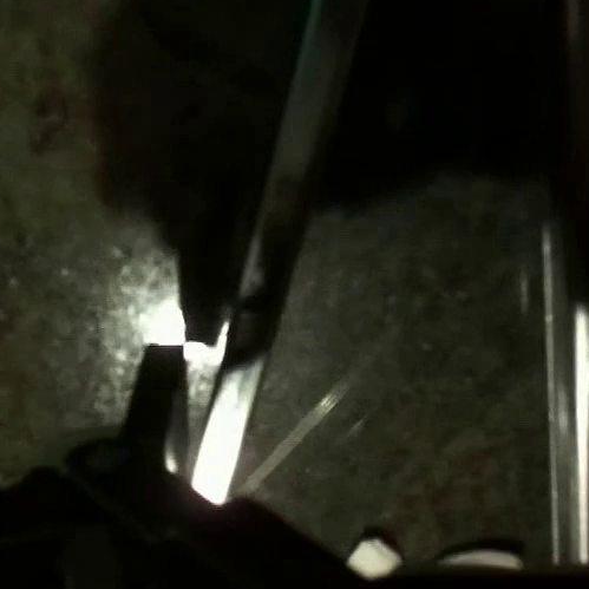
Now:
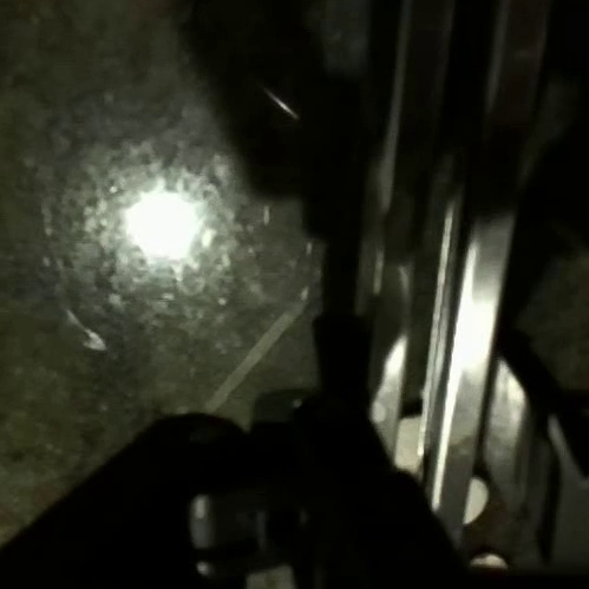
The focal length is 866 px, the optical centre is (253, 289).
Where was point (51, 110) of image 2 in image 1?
[76, 321]
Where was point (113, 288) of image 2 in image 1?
hidden
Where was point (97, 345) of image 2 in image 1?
hidden
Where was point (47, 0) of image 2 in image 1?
[80, 230]
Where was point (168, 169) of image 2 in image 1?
hidden
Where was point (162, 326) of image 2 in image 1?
hidden
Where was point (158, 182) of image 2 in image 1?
hidden
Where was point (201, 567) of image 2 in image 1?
on the gripper
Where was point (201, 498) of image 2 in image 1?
on the gripper
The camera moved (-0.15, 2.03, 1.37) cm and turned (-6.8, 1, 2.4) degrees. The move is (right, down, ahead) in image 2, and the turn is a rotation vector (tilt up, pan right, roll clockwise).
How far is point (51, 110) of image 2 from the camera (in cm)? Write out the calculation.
Same point in image 1: (76, 321)
Lens distortion: small
With the camera's turn undone = (76, 321) rotated by (6.8, -1, -2.4) degrees = (59, 226)
Parallax in y = 226 - 110 = 116 px
Pixels from centre = 226 - 289 = -63 px
Depth = (focal length × move down - pixels from centre × move ahead) / parallax = (866 × 2.03 - (-63) × 1.37) / 116 = (1757.98 - (-86.31)) / 116 = 1844.29 / 116 = 15.9 cm
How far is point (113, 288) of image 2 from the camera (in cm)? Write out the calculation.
Same point in image 1: hidden, so can't triangulate
Depth by eye ≈ 18.0 cm
